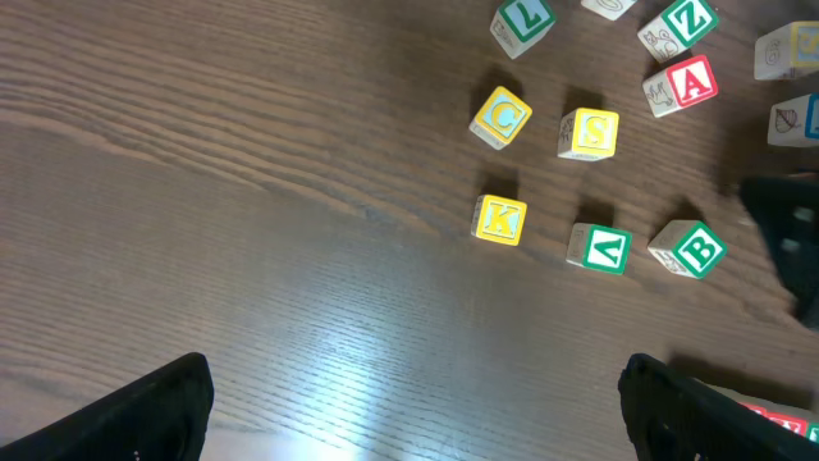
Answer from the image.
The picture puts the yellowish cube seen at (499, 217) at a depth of eleven inches.
